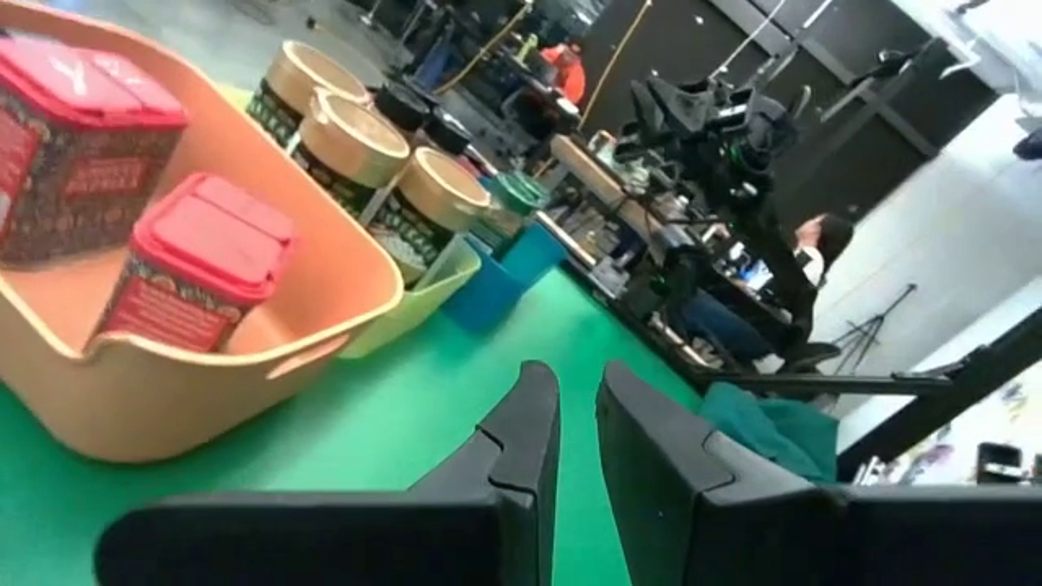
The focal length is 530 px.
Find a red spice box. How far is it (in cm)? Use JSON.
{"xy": [91, 121], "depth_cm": 21.7}
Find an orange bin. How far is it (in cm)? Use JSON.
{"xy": [132, 397], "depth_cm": 18.8}
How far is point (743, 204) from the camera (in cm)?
66.9
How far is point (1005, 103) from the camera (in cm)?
300.9
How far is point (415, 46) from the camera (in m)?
3.90
